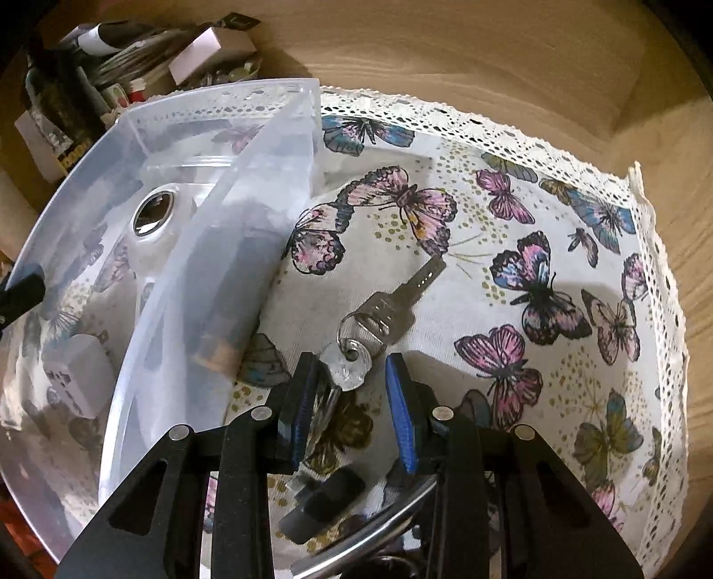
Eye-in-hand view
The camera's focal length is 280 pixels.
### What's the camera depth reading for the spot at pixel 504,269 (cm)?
approximately 14.6 cm

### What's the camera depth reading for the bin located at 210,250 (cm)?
approximately 7.8 cm

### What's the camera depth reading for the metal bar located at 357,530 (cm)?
approximately 8.9 cm

